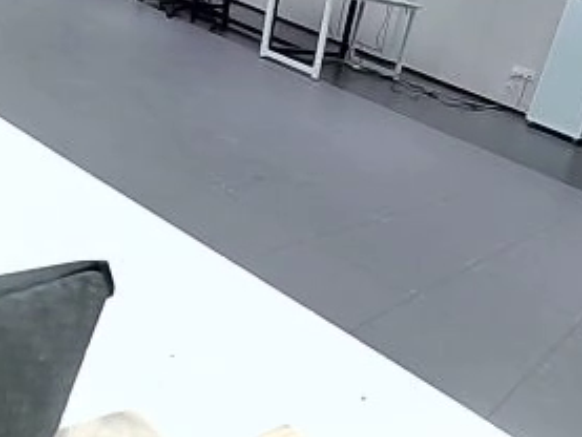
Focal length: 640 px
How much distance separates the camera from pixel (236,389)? The estimated depth of pixel (236,389) from the camera is 44 centimeters.
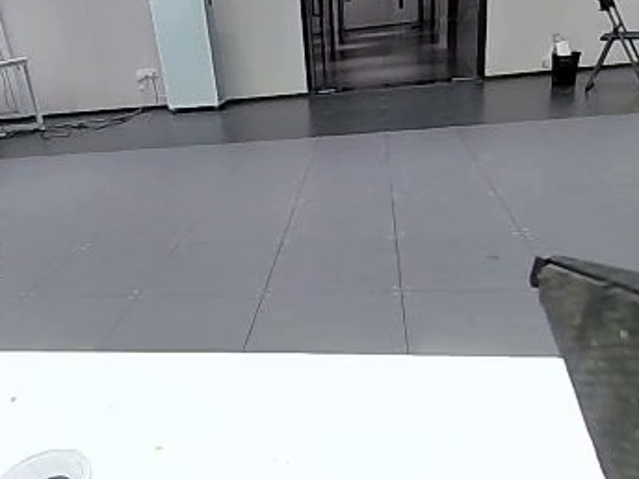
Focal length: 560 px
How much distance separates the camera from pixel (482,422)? The estimated depth of pixel (482,422) from the camera is 34 centimeters.
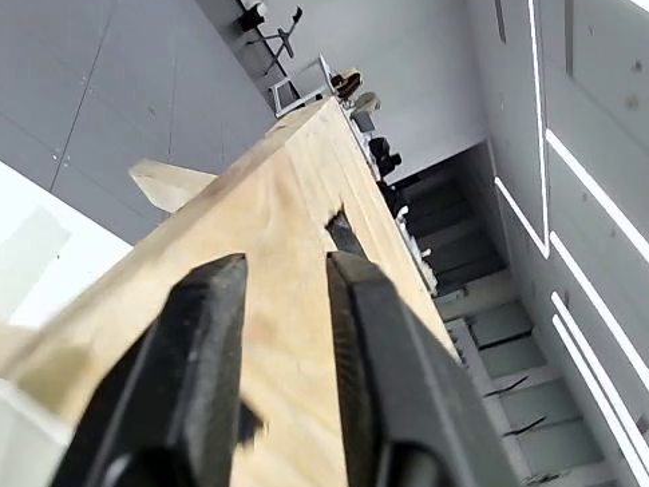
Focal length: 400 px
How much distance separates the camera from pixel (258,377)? The estimated depth of pixel (258,377) from the camera is 17 centimeters.
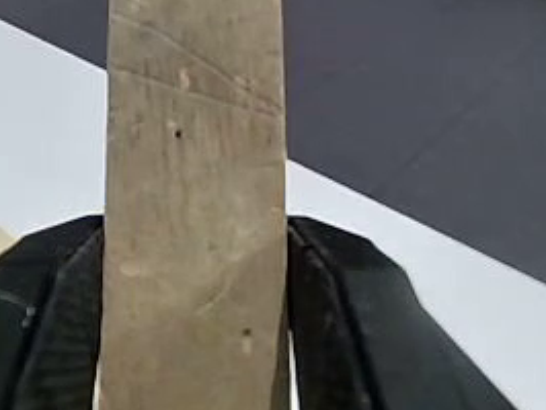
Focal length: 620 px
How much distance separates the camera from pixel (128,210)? The estimated depth of pixel (128,210) from the camera is 9 centimeters.
